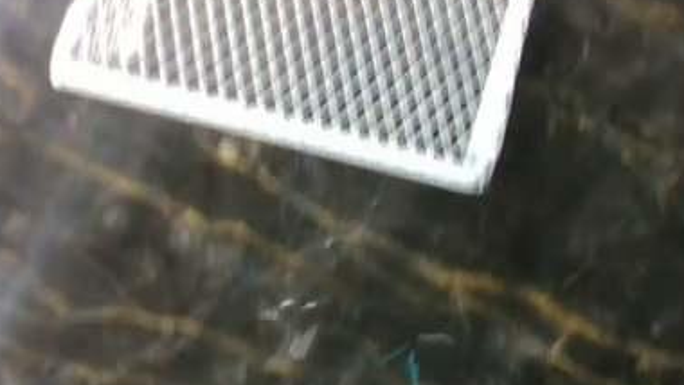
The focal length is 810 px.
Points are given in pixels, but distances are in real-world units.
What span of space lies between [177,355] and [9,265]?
0.201 ft

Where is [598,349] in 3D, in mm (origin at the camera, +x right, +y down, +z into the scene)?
(85, 53, 264)

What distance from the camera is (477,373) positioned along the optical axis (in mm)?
270

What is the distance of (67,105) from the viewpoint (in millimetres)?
269

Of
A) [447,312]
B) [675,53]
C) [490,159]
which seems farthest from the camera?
[447,312]

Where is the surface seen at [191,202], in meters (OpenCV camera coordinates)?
(-0.048, 0.003, 0.270)

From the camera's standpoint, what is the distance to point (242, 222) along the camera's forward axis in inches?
10.60

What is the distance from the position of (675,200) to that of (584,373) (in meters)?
0.065

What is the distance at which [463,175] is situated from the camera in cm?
20.9

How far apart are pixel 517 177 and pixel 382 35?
0.204 ft

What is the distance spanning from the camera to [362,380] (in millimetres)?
274

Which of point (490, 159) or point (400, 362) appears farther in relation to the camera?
point (400, 362)

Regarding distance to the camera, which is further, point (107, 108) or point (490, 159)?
point (107, 108)

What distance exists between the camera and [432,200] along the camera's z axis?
262 mm

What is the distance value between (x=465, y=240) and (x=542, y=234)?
0.083ft

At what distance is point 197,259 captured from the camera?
27.3 centimetres

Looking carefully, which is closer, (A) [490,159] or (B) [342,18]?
(A) [490,159]

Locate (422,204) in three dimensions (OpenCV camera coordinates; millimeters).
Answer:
(26, 4, 262)

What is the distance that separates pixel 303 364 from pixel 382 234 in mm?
52

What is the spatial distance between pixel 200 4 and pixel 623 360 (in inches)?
7.01

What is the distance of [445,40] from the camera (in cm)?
25.0

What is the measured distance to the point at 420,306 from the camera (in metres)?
0.268

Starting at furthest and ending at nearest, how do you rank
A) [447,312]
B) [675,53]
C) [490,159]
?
1. [447,312]
2. [675,53]
3. [490,159]
